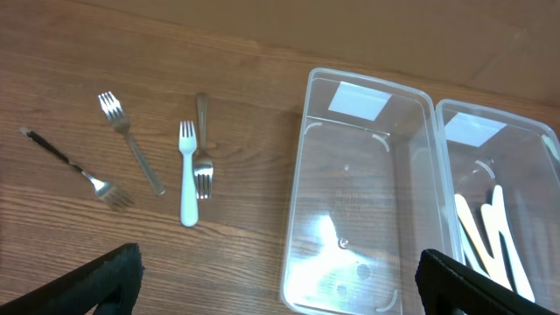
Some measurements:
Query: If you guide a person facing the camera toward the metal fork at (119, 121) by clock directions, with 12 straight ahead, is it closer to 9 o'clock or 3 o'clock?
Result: 3 o'clock
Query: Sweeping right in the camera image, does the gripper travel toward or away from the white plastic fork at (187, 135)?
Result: away from
